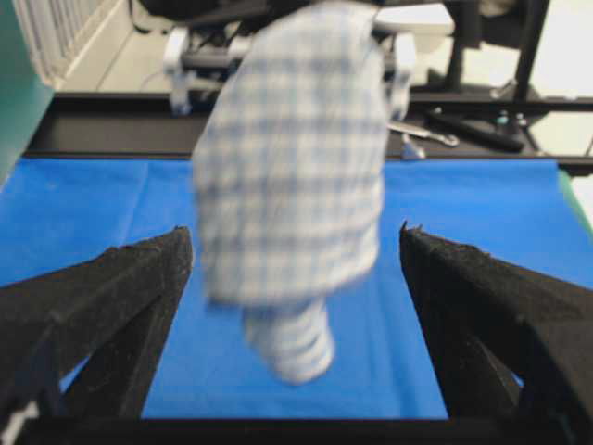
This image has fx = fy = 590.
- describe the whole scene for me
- A blurry white and grey-blue checkered cloth is in the middle of the view, between two dark gripper fingers. Behind it is a bright blue sheet of fabric with black horizontal rails along its top. Past the rails there are some white and metallic parts and a few dark tool-like items.
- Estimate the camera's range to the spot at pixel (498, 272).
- 119 millimeters
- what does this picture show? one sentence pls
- A wrist or gripper camera view of a checkered cloth between two dark fingers, in front of blue fabric and a black frame.
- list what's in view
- checkered cloth, blue fabric, black rails, dark gripper fingers, white and metallic parts, dark tool-like items
